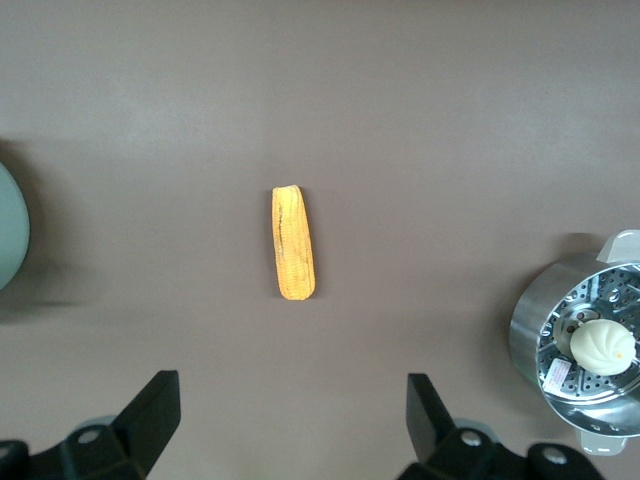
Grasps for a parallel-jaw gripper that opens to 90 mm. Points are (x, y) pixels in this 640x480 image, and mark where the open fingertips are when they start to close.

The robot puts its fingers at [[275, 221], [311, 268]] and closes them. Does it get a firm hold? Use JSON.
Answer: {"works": false, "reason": "too_narrow"}

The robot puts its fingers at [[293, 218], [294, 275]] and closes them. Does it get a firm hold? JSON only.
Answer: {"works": false, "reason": "too_narrow"}

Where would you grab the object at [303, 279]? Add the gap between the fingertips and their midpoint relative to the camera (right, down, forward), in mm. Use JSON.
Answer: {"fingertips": [[268, 243], [318, 239]], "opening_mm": 69, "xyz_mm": [-40, 0, 537]}

